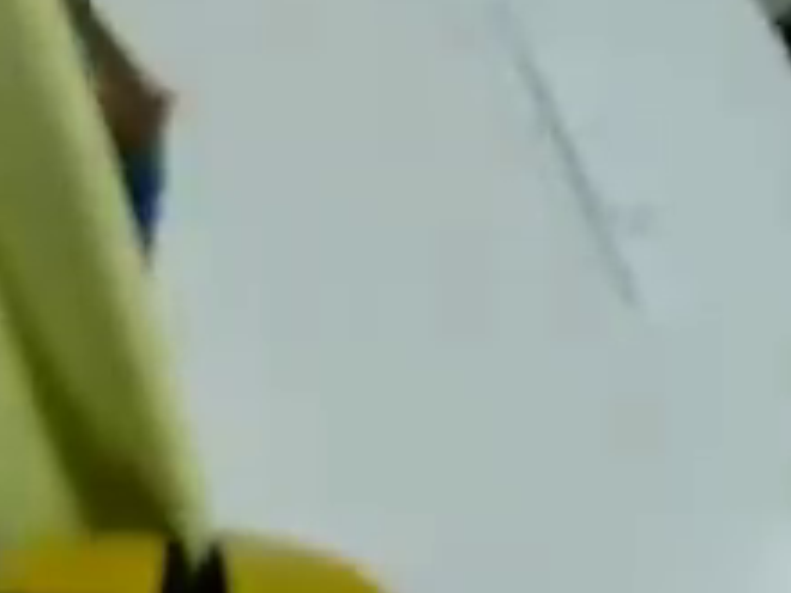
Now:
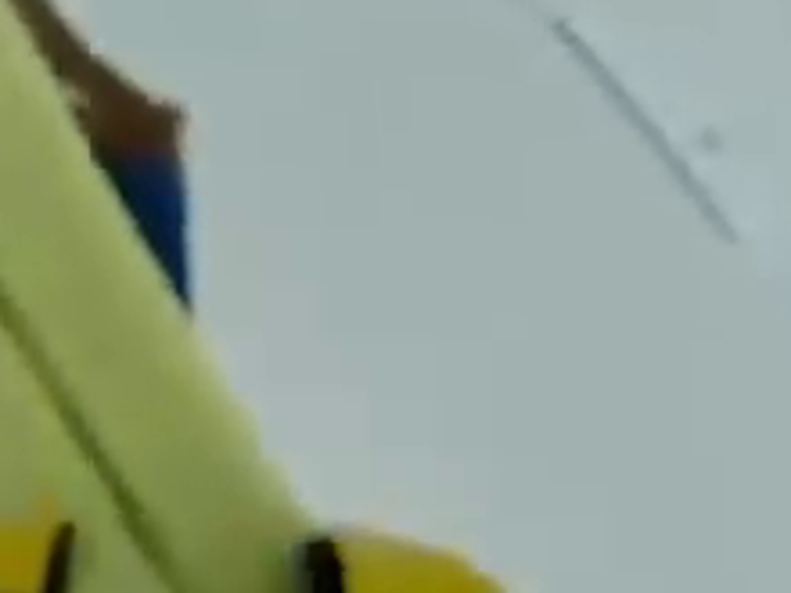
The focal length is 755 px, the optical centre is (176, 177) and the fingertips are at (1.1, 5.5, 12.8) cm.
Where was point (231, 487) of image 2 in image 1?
[169, 479]
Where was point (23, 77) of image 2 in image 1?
[46, 22]
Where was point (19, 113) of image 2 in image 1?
[38, 57]
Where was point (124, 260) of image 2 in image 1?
[114, 235]
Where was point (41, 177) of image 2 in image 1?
[50, 132]
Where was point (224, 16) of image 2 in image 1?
[231, 3]
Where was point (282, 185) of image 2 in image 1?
[250, 185]
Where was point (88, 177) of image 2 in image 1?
[94, 142]
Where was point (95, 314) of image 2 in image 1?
[77, 288]
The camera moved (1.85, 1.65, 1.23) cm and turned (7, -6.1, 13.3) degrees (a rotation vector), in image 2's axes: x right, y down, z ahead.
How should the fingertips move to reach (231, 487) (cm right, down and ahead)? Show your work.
In image 1: (169, 479)
Lens distortion: significant, but it mostly cancels in the depth
Corrected for the turn = (169, 479) rotated by (-7, 6.1, -13.3) degrees = (337, 578)
Shift in x = 337 - 231 = 106 px
Pixels from centre = 337 - 176 = 161 px
Depth = (focal length × move right - pixels from centre × move ahead) / shift = (755 × 1.85 - 161 × 1.23) / 106 = (1396.75 - 198.03) / 106 = 1198.72 / 106 = 11.3 cm
Right of the camera ≈ 0.9 cm
Down from the camera ≈ 5.0 cm
Offset = (right, down, depth) - fingertips = (0.9, 5.0, 11.3) - (1.1, 5.5, 12.8) = (-0.2, -0.5, -1.5) cm
Between the fingers? yes
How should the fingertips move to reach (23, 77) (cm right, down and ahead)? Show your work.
In image 1: (46, 22)
Lens distortion: small
Corrected for the turn = (46, 22) rotated by (-7, 6.1, -13.3) degrees = (108, 141)
Shift in x = 108 - 23 = 85 px
Pixels from centre = 108 - 176 = -68 px
Depth = (focal length × move right - pixels from centre × move ahead) / shift = (755 × 1.85 - (-68) × 1.23) / 85 = (1396.75 - (-83.64)) / 85 = 1480.39 / 85 = 17.4 cm
Right of the camera = (x - centre x) × depth / focal length = (23 - 176) × 17.4 / 755 = -3.5 cm
Down from the camera = (y - centre y) × depth / focal length = (77 - 177) × 17.4 / 755 = -2.3 cm
Offset = (right, down, depth) - fingertips = (-3.5, -2.3, 17.4) - (1.1, 5.5, 12.8) = (-4.6, -7.8, 4.6) cm
Between the fingers? no
